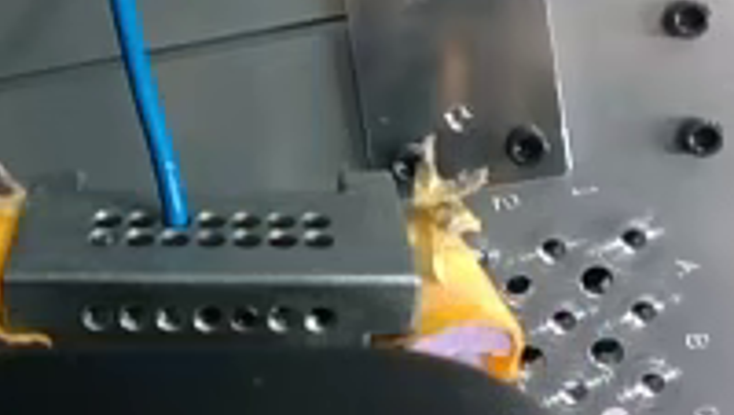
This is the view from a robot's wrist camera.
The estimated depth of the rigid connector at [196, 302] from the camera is 11.2 centimetres.
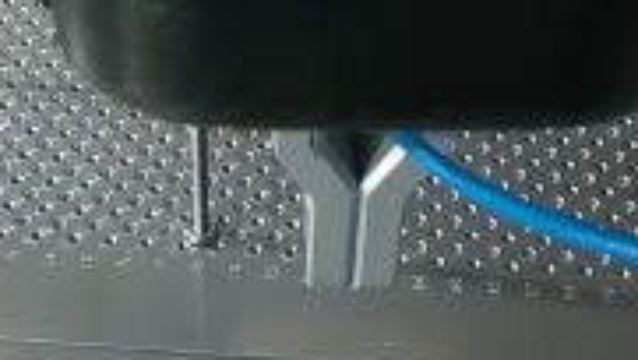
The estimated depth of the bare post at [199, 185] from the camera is 55.7 centimetres.
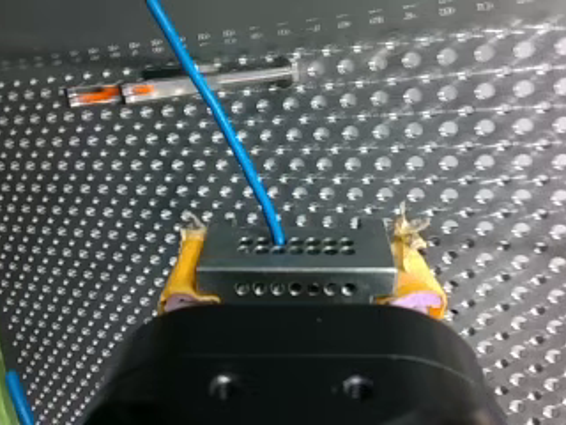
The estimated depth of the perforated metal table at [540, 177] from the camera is 29.6 centimetres.
